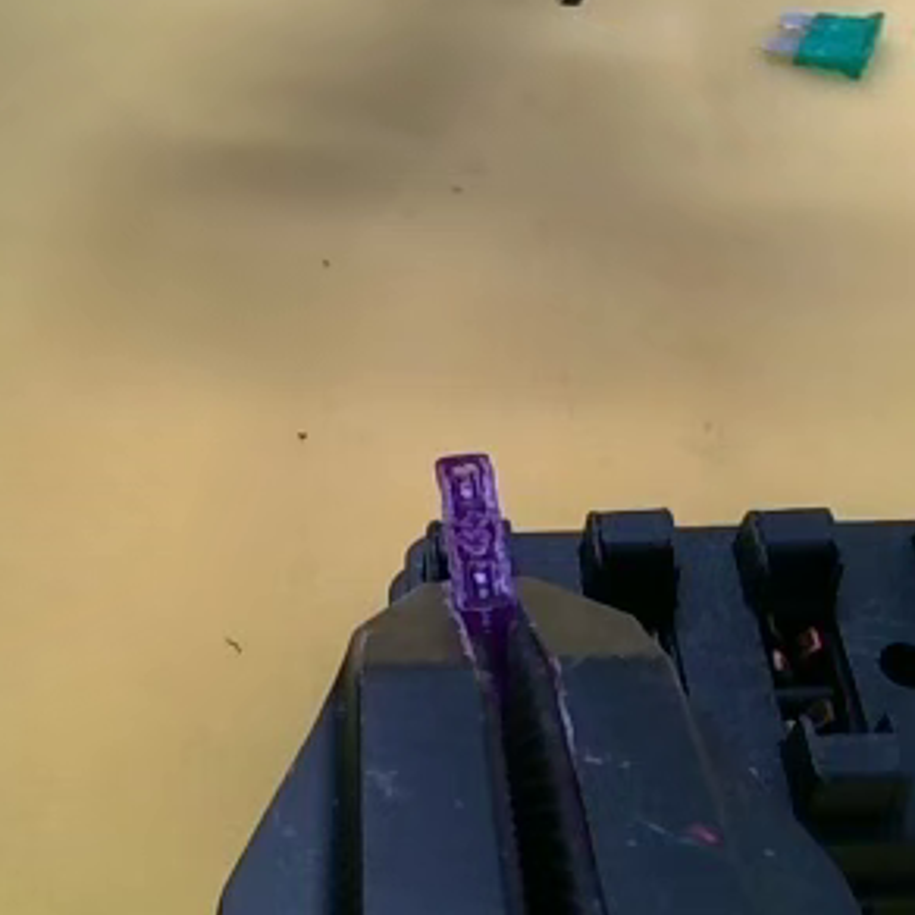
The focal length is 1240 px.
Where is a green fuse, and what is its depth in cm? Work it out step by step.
Position in the image: (835, 42)
Edge pixels: (769, 45), (875, 45)
Size in pixels = 875 - 769 = 106 px
Actual size: about 1.9 cm
Depth = focal length * actual size / size in pixels = 1240 * 1.9 / 106 = 22.2 cm
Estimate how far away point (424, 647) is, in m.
0.08
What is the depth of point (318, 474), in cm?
16.5
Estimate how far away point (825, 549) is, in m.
0.12
